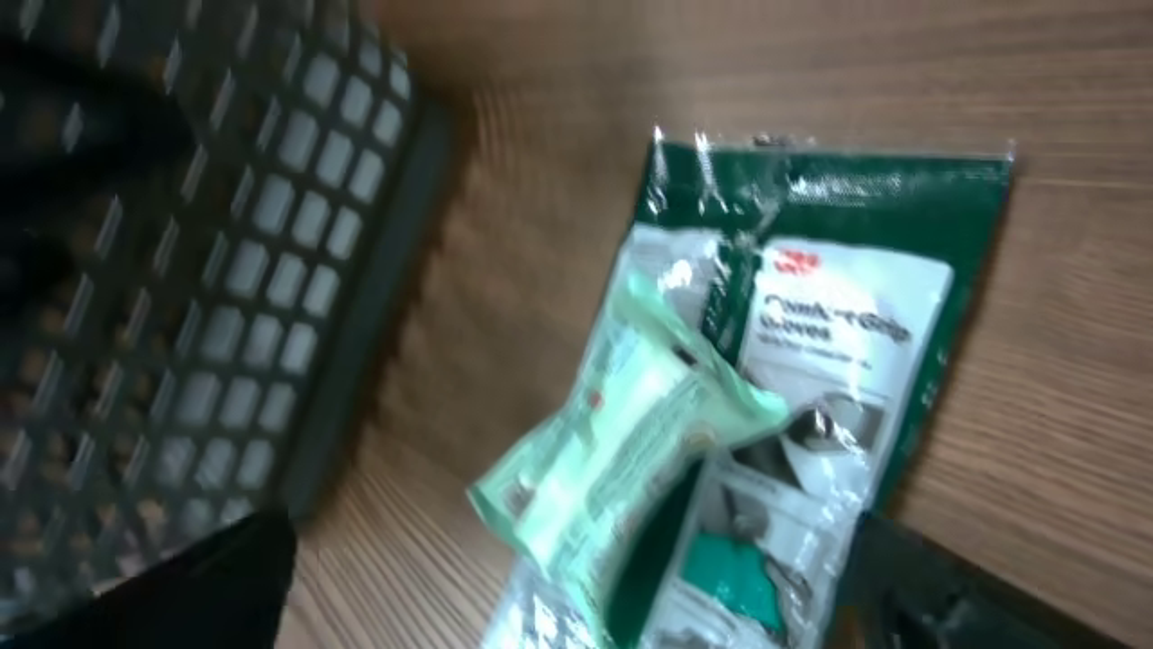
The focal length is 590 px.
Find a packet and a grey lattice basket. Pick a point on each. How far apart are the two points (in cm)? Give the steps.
Packet: pixel (662, 404), depth ≈ 19.2 cm
Grey lattice basket: pixel (182, 368), depth ≈ 28.9 cm
Offset in the image plane ≈ 22.4 cm
Depth offset = 28.9 − 19.2 = 9.7 cm
Distance = √(offset in the image plane² + depth offset²) = √(22.4² + 9.7²) = 24.4 cm
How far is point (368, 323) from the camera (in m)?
0.37
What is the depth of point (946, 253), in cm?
18.9
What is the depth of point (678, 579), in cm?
21.5
